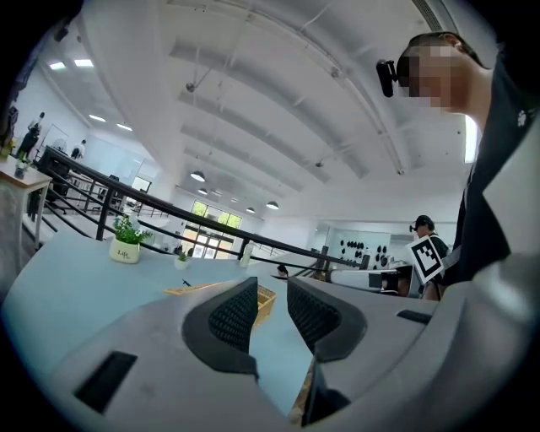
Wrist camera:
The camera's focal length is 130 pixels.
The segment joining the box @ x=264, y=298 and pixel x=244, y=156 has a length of 4.87 metres.
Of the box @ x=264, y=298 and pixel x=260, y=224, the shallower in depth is the box @ x=264, y=298.
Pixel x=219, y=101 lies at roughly 2.43 metres from the camera.
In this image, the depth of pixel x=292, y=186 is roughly 5.37 metres.
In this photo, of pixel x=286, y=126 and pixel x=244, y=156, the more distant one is pixel x=244, y=156.
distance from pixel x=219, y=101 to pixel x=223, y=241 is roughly 6.29 metres
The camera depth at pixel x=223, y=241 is 6.78 metres.
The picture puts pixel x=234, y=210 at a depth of 6.68 metres.
